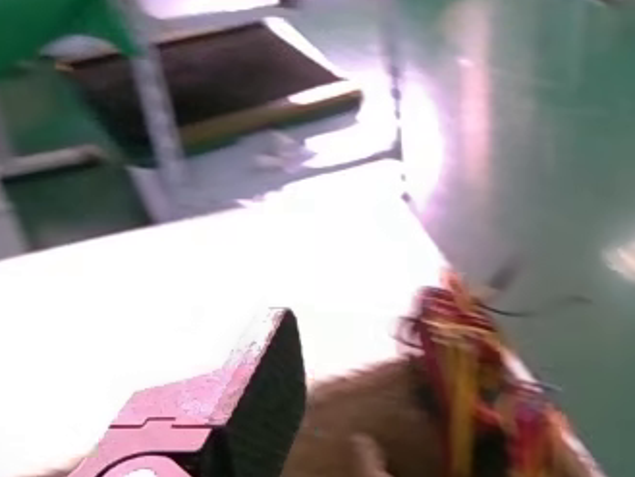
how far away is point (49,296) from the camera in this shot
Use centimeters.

Roughly 107.9 cm.

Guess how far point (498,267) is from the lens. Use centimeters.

About 202.7 cm from the camera.

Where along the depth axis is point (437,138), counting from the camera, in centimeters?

I'd estimate 260.5 cm.

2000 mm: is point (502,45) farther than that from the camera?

yes

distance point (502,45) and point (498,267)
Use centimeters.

Estimated: 140.3 cm.

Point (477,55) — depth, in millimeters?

Looks like 3097 mm.

